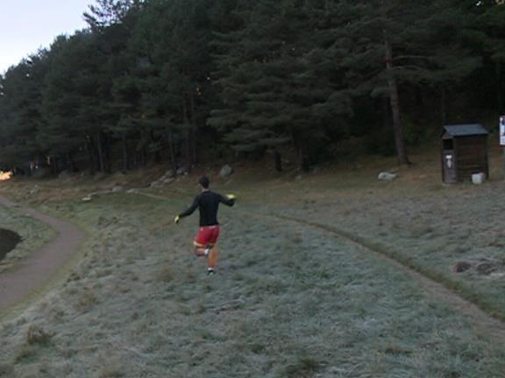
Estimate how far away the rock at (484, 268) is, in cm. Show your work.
Endpoints: (475, 269), (495, 269)
True size ≈ 29.6 cm
Size in pixels = 495 - 475 = 20 px
Focal length ≈ 540 px
Depth = focal length × true size / size in pixels = 540 × 29.6 / 20 = 799.2 cm
